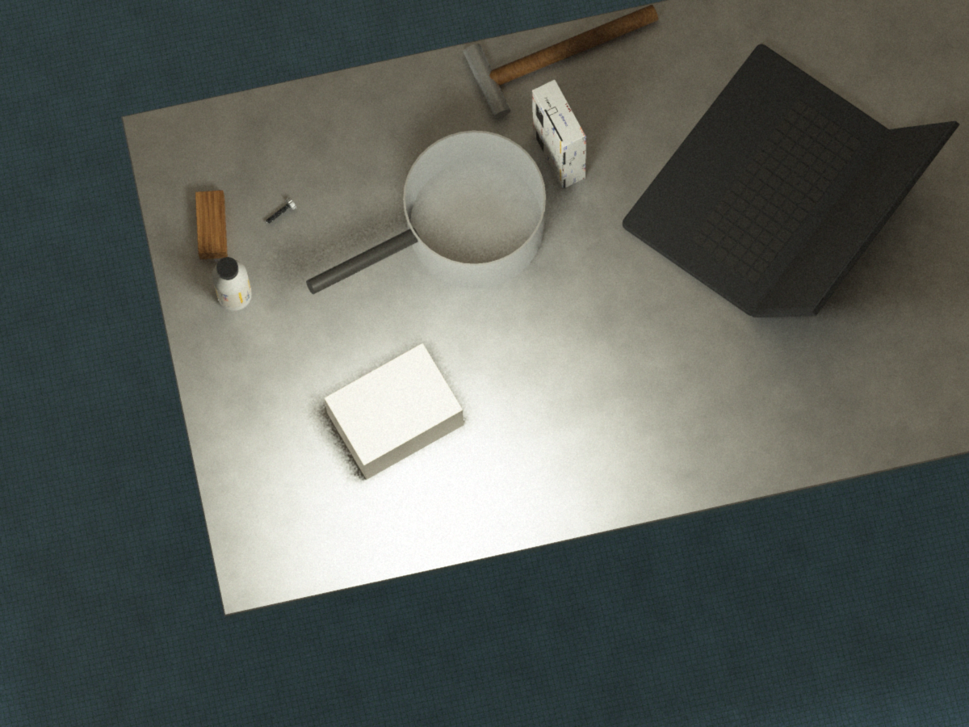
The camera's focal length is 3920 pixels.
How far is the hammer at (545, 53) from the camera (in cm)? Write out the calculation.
Actual size ≈ 27.8 cm
Edge pixels: (479, 84), (652, 5)
Size in the image = sqrt((652 - 479)^2 + (84 - 5)^2) = 190 px
Depth = focal length * actual size / size in the image = 3920 * 27.8 / 190 = 573.6 cm
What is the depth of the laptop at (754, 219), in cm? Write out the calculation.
Actual size ≈ 34.3 cm
Edge pixels: (705, 285), (845, 100)
Size in the image = sqrt((845 - 705)^2 + (285 - 100)^2) = 232 px
Depth = focal length * actual size / size in the image = 3920 * 34.3 / 232 = 579.6 cm
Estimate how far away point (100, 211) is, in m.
6.455
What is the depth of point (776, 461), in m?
5.486
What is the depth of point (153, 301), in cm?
641.0
